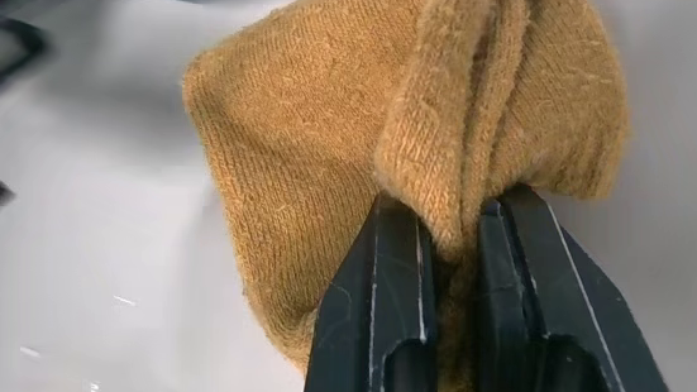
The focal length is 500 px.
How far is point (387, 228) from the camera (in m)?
0.07
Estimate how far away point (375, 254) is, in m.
0.07
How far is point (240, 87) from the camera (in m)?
0.10
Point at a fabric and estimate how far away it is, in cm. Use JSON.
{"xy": [448, 75], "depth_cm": 7.0}
